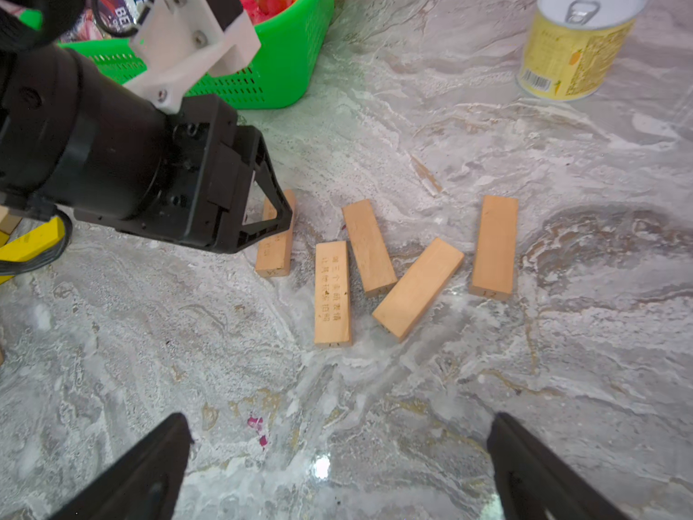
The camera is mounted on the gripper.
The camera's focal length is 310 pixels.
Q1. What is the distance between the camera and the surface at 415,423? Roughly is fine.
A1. ~20 centimeters

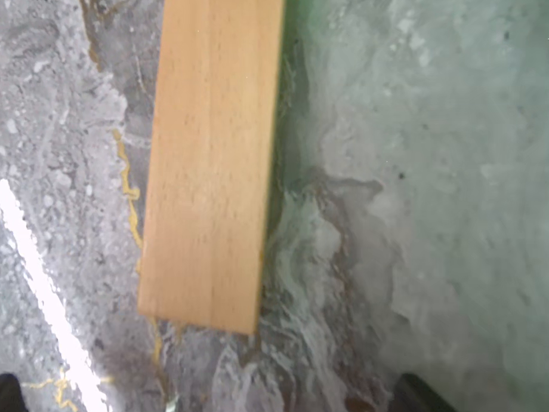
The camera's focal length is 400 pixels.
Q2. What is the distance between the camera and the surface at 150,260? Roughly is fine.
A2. ~9 centimeters

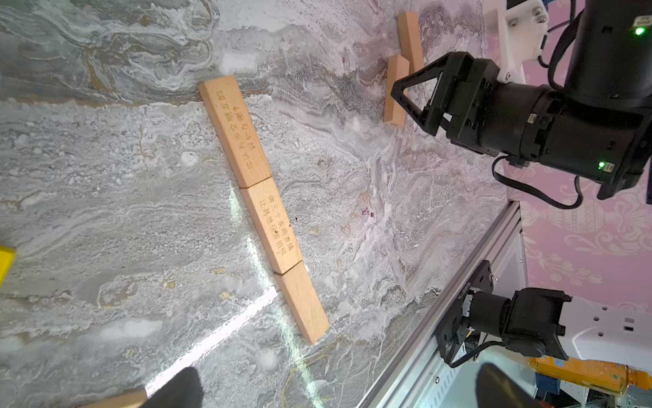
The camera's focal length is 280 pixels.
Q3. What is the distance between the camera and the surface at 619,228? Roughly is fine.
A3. ~55 centimeters

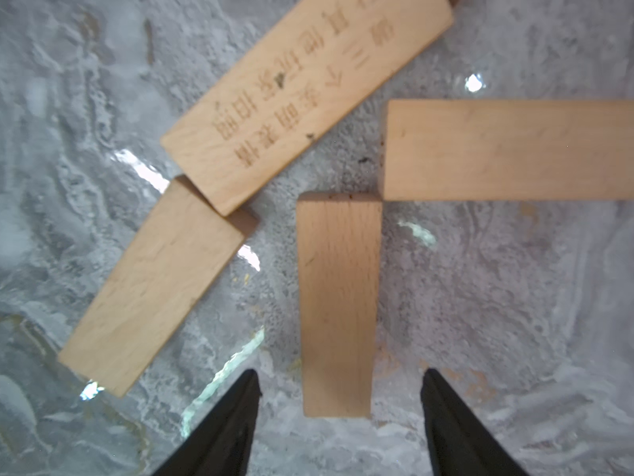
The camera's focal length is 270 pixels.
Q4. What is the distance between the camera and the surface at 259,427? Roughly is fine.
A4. ~12 centimeters

